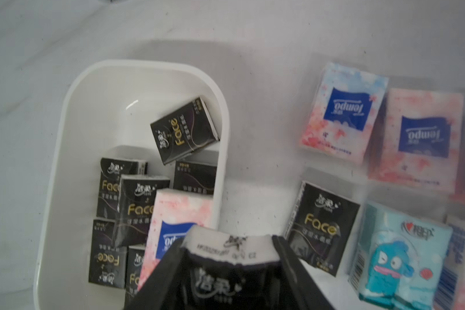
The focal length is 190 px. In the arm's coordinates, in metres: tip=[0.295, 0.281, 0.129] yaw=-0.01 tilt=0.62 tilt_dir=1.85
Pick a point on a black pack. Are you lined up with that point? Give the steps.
Black pack: at (231, 278)
Where the gripper would land if lowered straight down: (232, 247)
Offset right in the image: about 0.005 m
Offset up in the image: about 0.002 m
Image right, in the arm's axes = (cos(yaw), sin(yaw)) = (cos(-0.01), sin(-0.01)) = (1.000, -0.010)
Image up, in the arm's axes = (-sin(yaw), cos(yaw)) = (0.010, 1.000)
Move = offset right * image right + offset up * image up = 0.005 * (1.000, -0.010) + 0.002 * (0.010, 1.000) = (0.005, 0.002) m
Goal = tip + move = (0.295, 0.281) + (0.005, 0.002) = (0.300, 0.283) m
Length of the move = sqrt(0.005^2 + 0.002^2) = 0.005 m
Lined up (within 0.02 m)? 0.005 < 0.02, so yes
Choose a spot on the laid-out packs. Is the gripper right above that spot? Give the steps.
Laid-out packs: at (415, 140)
Where the gripper would land if lowered straight down: (232, 247)
Offset right in the image: about 0.132 m
Offset up in the image: about 0.056 m
Image right, in the arm's axes = (cos(yaw), sin(yaw)) = (cos(-0.01), sin(-0.01)) = (1.000, -0.010)
Image up, in the arm's axes = (-sin(yaw), cos(yaw)) = (0.010, 1.000)
Move = offset right * image right + offset up * image up = 0.132 * (1.000, -0.010) + 0.056 * (0.010, 1.000) = (0.133, 0.055) m
Goal = tip + move = (0.295, 0.281) + (0.133, 0.055) = (0.428, 0.336) m
Length of the move = sqrt(0.133^2 + 0.055^2) = 0.144 m
Lined up (within 0.02 m)? 0.144 >= 0.02, so no
